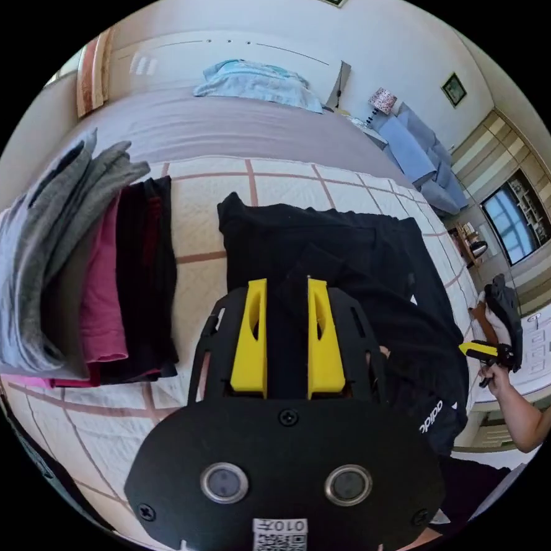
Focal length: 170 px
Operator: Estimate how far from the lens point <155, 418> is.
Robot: It's about 0.114 m away.
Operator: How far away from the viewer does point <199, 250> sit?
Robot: Estimated at 0.205 m.
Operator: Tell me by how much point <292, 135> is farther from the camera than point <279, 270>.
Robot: Estimated 0.217 m.
